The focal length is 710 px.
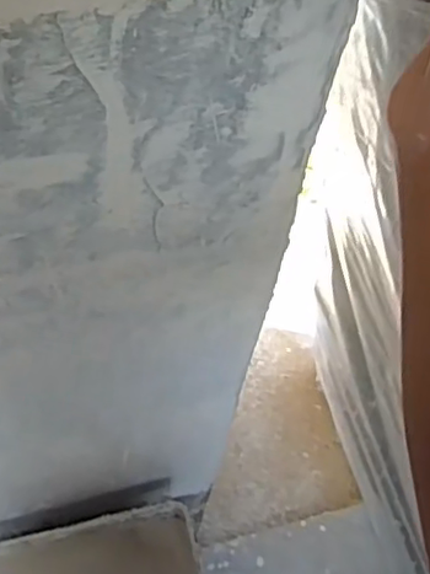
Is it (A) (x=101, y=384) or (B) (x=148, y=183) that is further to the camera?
(A) (x=101, y=384)

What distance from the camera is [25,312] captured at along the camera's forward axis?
61.2cm

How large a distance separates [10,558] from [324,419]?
34.93 inches

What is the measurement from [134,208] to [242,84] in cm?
13.4

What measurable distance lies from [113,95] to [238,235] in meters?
0.207

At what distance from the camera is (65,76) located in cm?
41.8

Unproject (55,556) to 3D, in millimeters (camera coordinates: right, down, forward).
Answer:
(-229, 376, 1045)

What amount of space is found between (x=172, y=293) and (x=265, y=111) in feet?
0.728

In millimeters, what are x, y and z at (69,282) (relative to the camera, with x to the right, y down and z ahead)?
(-123, -5, 594)

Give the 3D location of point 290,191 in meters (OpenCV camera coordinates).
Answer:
(0.060, -0.079, 0.581)

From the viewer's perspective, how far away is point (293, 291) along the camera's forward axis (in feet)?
5.917

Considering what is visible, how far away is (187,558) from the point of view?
1072mm

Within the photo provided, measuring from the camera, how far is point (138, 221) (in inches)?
21.96

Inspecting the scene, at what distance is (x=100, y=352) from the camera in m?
0.711

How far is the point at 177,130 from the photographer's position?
0.485 metres

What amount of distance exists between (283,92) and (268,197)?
0.112 meters

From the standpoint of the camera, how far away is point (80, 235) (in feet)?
1.804

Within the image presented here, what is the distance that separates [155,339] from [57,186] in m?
0.263

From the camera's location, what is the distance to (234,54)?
17.41 inches
